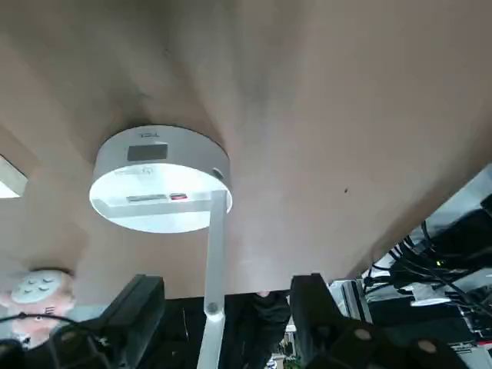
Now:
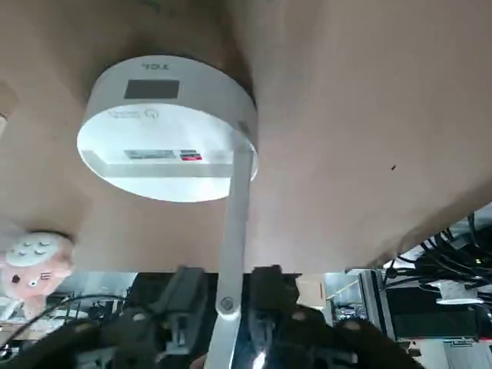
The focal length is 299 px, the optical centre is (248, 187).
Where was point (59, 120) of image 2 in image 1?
[70, 174]
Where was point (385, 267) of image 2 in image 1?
[363, 276]
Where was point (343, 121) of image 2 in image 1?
[297, 160]
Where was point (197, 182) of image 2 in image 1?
[185, 216]
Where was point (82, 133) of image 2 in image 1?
[93, 187]
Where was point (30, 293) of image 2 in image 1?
[36, 327]
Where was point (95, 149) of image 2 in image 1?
[102, 197]
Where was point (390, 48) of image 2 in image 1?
[320, 109]
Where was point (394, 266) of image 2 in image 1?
[372, 275]
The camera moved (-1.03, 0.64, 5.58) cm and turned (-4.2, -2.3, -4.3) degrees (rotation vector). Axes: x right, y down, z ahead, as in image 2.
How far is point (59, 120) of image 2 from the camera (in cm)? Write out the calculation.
Same point in image 1: (70, 174)
Lens distortion: small
Without the rotation = (70, 174) rotated by (4.2, 2.3, 4.3) degrees = (87, 140)
Parallax in x = 87 - 59 = 28 px
Pixels from centre = 87 - 248 = -161 px
Depth = (focal length * move right - pixels from centre * move ahead) / parallax = (299 * (-1.03) - (-161) * 5.58) / 28 = (-307.97 - (-898.38)) / 28 = 590.41 / 28 = 21.1 cm
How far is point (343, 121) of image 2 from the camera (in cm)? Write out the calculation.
Same point in image 1: (297, 160)
Lens distortion: small
Without the rotation = (297, 160) rotated by (4.2, 2.3, 4.3) degrees = (313, 142)
Parallax in x = 313 - 343 = -30 px
Pixels from centre = 313 - 248 = 65 px
Depth = (focal length * move right - pixels from centre * move ahead) / parallax = (299 * (-1.03) - 65 * 5.58) / (-30) = (-307.97 - 362.7) / (-30) = -670.67 / (-30) = 22.4 cm
